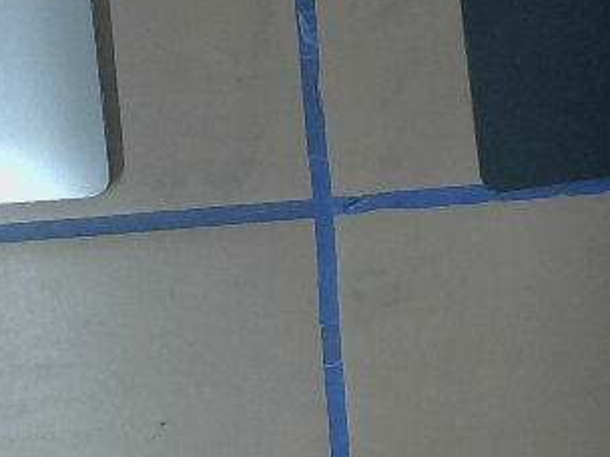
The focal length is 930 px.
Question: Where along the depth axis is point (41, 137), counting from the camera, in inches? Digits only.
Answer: 18.1

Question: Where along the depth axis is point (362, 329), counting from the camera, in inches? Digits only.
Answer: 19.2

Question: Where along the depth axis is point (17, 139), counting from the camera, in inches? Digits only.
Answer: 18.1

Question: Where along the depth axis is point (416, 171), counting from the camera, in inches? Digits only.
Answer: 18.7

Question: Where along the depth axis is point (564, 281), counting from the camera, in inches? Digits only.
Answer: 19.2

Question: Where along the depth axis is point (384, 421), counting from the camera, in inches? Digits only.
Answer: 19.6

